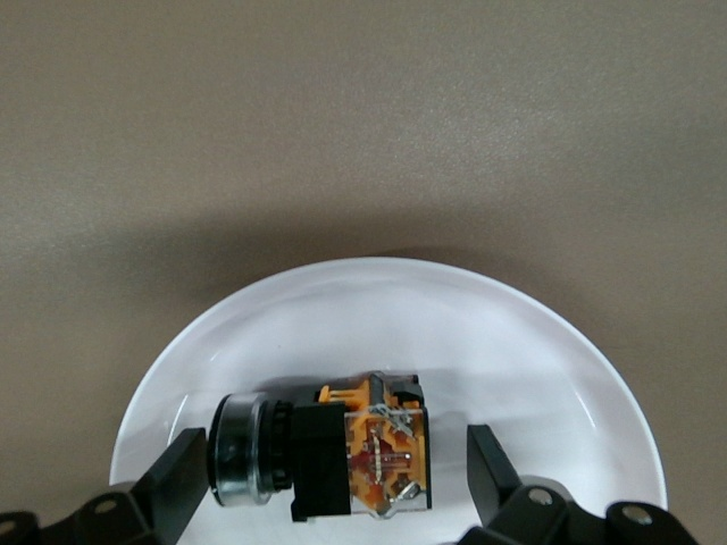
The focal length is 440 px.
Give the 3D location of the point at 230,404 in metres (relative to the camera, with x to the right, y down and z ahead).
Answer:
(-0.043, 0.042, 0.139)

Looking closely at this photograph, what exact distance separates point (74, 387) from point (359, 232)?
0.403ft

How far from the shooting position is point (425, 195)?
5.74 inches

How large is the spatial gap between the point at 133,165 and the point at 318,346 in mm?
89

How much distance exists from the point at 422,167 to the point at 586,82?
2.27 inches

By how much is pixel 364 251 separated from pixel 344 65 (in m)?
0.060

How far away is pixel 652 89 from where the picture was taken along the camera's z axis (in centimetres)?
13.7

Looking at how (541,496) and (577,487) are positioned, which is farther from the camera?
(577,487)

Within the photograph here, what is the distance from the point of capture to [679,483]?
0.158 m

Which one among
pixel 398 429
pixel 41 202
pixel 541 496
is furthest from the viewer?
pixel 41 202

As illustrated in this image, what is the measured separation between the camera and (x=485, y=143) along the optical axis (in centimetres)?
14.2

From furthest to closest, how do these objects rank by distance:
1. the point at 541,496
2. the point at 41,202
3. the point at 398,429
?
the point at 41,202 → the point at 398,429 → the point at 541,496

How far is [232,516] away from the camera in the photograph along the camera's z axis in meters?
0.165

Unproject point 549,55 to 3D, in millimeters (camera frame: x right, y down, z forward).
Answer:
(57, -69, 137)

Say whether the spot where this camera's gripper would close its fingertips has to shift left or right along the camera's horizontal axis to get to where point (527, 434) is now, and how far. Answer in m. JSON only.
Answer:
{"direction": "right", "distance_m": 0.068}

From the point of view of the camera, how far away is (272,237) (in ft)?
0.496

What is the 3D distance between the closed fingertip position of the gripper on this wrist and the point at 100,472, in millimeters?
94

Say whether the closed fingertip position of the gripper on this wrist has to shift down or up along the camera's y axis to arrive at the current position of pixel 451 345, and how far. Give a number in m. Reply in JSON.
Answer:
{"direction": "up", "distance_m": 0.036}

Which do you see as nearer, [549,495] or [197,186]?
[549,495]

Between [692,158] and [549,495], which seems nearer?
[549,495]

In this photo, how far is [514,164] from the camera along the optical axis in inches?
5.62

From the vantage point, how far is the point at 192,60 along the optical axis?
14.2cm

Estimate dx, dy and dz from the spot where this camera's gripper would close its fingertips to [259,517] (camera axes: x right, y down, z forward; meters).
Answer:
(-0.029, 0.032, 0.001)

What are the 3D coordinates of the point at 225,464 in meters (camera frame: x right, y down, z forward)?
(-0.042, 0.057, 0.130)

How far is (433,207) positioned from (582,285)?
57 millimetres

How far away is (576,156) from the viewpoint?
0.141 m

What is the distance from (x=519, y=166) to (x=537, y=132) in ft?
0.039
